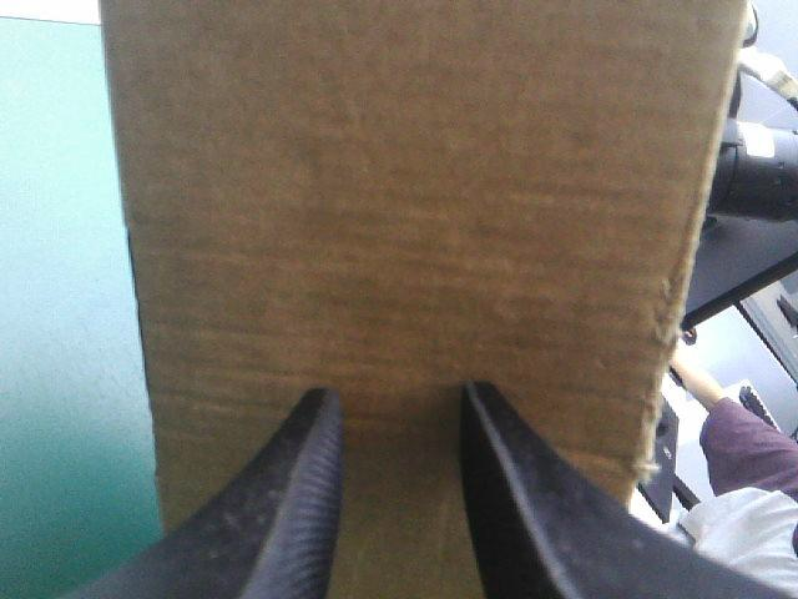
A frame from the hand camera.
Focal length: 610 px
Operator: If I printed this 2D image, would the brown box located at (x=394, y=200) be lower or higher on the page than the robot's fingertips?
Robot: higher
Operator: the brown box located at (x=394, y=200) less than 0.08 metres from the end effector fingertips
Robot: yep
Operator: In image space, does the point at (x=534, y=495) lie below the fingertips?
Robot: yep
